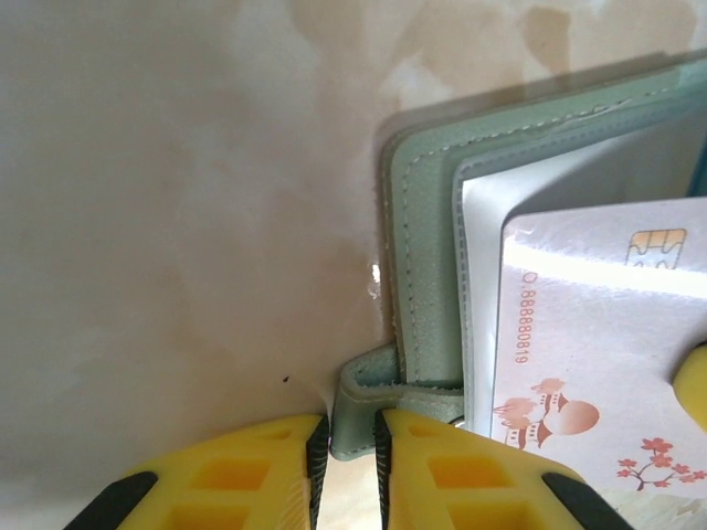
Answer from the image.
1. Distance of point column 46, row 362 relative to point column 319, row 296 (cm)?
4.1
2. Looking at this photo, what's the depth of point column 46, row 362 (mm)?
61
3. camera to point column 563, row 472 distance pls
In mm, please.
64
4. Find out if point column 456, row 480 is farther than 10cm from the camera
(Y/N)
N
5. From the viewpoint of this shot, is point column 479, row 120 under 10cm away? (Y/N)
Y
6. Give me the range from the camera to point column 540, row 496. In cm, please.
5.8
